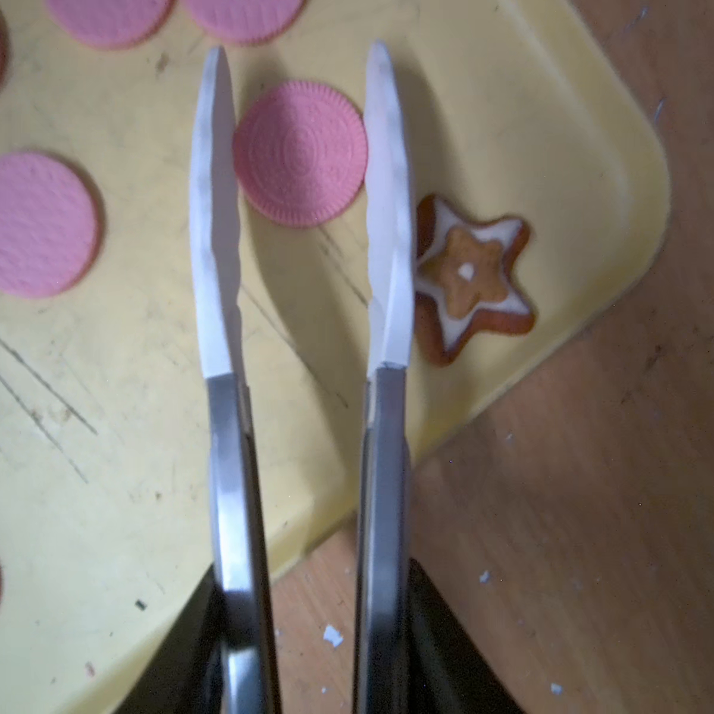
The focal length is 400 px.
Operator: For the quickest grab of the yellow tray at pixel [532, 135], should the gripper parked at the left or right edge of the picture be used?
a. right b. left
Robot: a.
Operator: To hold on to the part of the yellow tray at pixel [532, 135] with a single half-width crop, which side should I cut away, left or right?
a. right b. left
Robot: b.
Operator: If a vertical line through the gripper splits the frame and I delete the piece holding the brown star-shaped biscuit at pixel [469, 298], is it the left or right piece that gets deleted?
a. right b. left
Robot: a.
